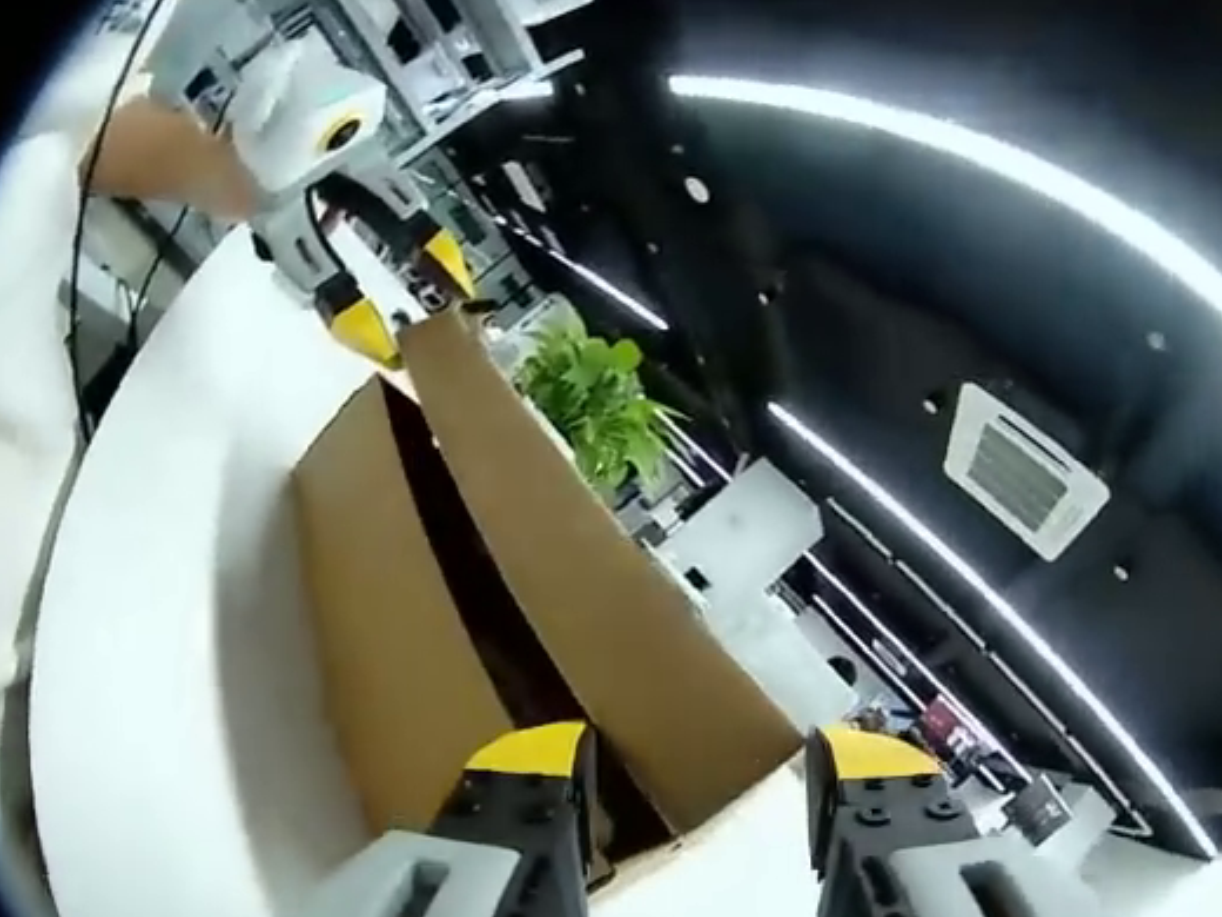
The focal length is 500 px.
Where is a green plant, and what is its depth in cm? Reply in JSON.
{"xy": [581, 379], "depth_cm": 80.6}
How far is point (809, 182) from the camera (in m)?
2.258
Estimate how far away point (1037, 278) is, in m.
1.573
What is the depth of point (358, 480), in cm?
20.7
